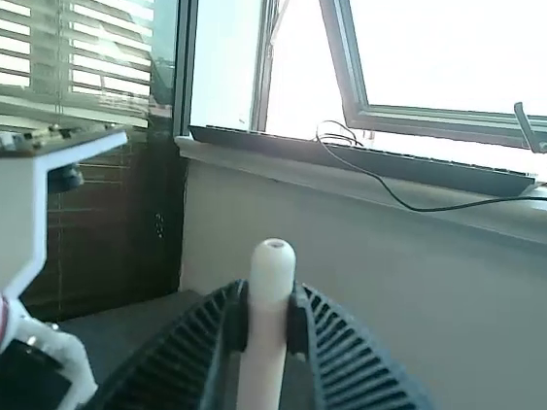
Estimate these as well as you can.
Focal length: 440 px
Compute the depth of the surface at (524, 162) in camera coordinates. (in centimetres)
74.1 centimetres.

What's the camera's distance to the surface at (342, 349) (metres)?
0.097 metres.

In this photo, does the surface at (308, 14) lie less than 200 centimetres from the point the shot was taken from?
Yes.

